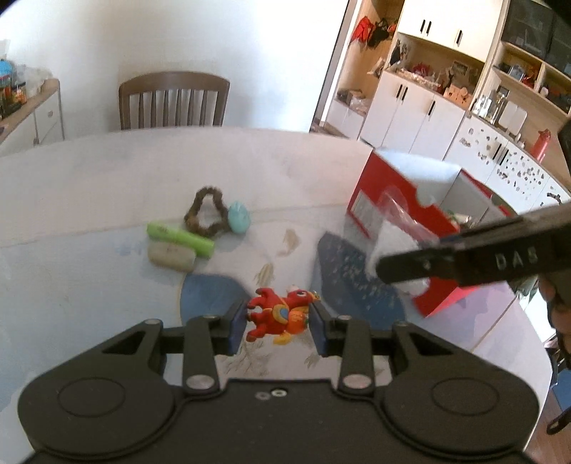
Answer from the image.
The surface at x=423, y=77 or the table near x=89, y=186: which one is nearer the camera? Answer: It looks like the table near x=89, y=186 is nearer.
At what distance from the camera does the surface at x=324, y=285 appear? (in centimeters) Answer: 28.4 cm, roughly.
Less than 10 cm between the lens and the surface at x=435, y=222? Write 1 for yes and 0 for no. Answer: 0
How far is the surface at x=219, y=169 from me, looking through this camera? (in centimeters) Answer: Close to 40.4 cm.
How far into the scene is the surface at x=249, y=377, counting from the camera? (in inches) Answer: 7.7 in.
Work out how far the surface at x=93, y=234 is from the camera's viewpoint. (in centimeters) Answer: Roughly 25.5 cm from the viewpoint.
